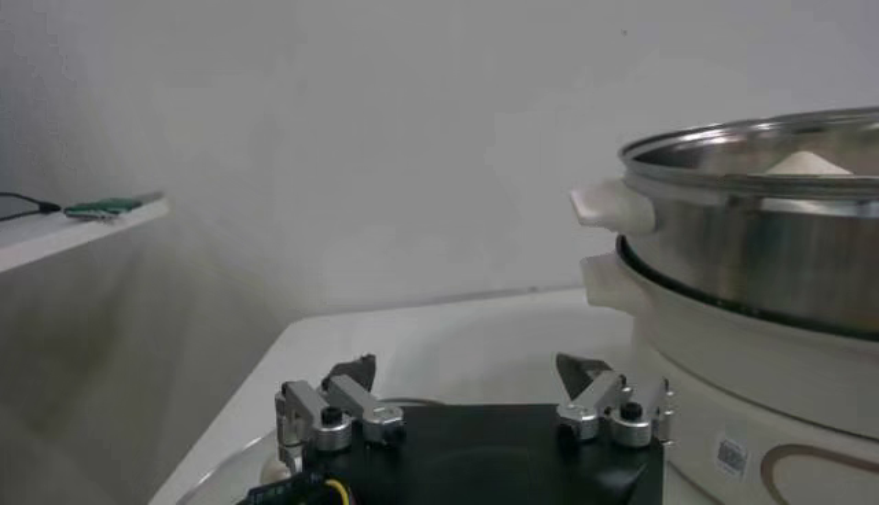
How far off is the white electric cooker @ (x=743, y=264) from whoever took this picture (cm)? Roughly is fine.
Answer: About 22 centimeters.
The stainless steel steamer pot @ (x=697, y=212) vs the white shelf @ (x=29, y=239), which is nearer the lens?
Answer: The stainless steel steamer pot.
